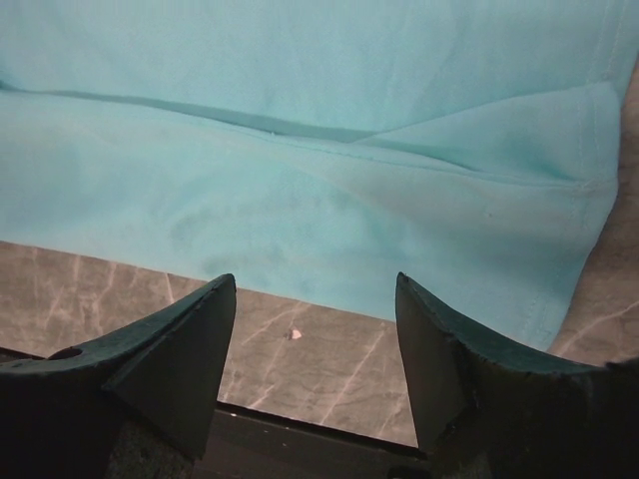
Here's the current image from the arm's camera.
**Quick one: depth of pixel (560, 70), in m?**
Approx. 0.174 metres.

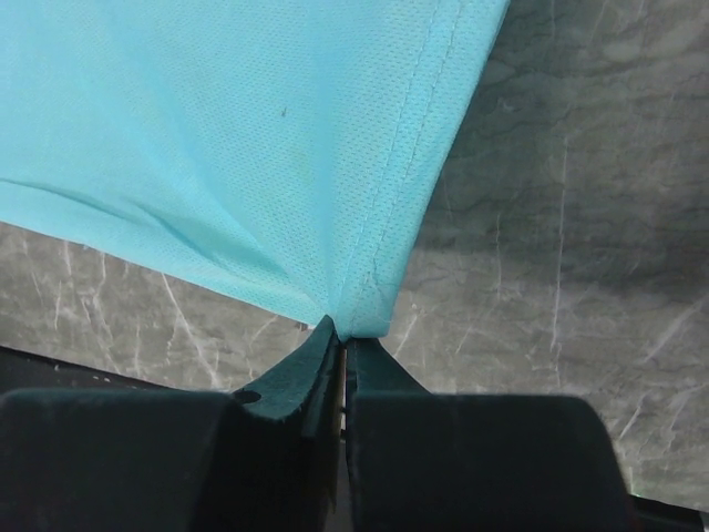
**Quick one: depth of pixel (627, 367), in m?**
Approx. 0.178 metres.

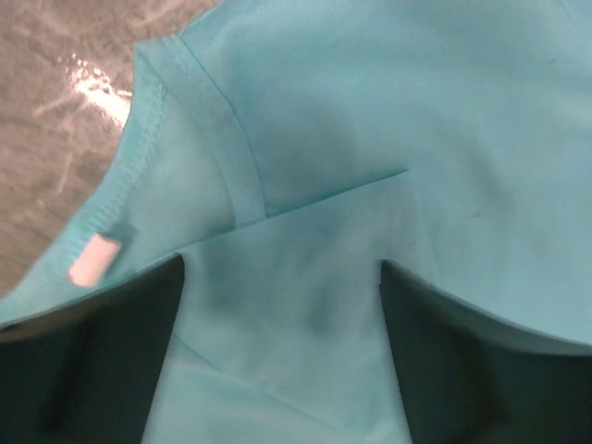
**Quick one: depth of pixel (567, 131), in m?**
Approx. 0.164 metres.

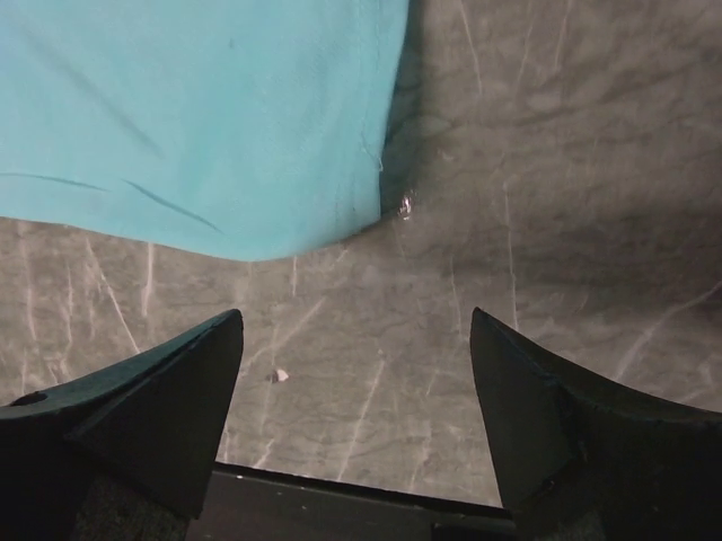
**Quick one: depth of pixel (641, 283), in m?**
Approx. 0.158 metres.

